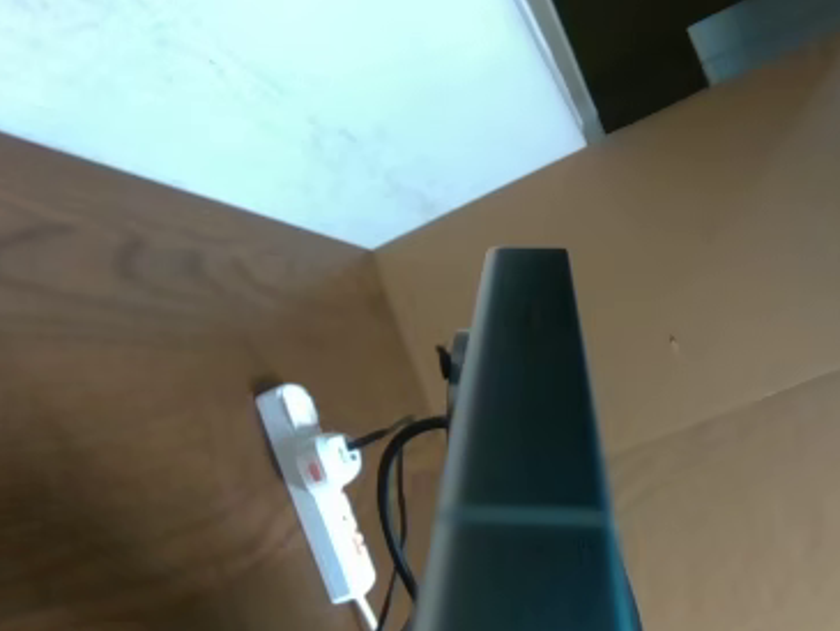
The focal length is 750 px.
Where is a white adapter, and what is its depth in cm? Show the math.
Pixel: (316, 457)
Edges: (290, 384), (369, 591)
Size in the image = sqrt((369 - 290)**2 + (591 - 384)**2) = 222 px
True size ~ 20.7 cm
Distance = focal length * true size / size in the image = 750 * 20.7 / 222 = 69.9 cm
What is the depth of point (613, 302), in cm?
103.0
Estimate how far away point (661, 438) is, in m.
1.017
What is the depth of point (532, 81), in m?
0.783
